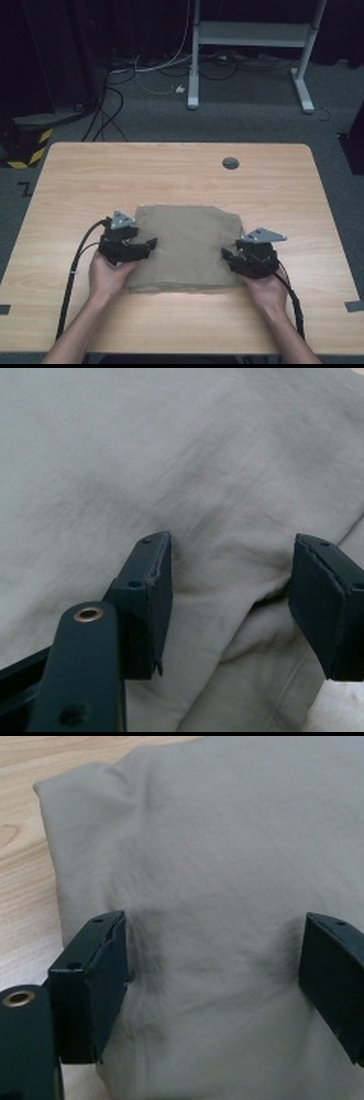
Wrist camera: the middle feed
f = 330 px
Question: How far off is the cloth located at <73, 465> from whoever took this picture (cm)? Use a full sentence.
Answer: The cloth located at <73, 465> lies at roughly 12.7cm from the camera.

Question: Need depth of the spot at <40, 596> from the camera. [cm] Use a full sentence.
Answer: In this image, the depth of the spot at <40, 596> is roughly 10.5cm.

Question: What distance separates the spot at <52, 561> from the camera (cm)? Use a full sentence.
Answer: The z-distance from the camera to the spot at <52, 561> is 11.1cm.

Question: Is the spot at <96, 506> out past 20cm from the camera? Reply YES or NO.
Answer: NO.

